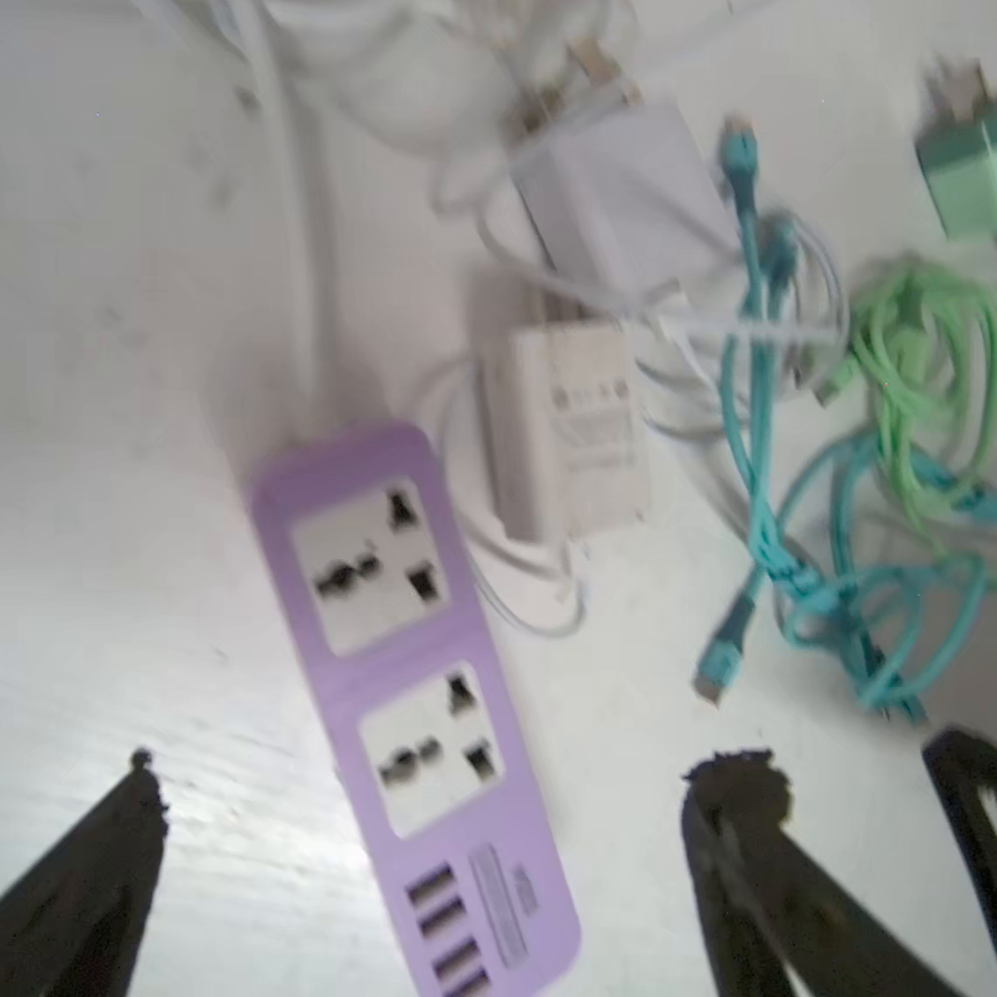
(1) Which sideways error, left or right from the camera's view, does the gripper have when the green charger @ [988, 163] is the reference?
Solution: Left
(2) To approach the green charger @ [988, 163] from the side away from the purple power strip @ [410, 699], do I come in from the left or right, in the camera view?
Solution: Right
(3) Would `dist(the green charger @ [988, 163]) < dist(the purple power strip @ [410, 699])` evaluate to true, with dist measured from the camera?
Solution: No
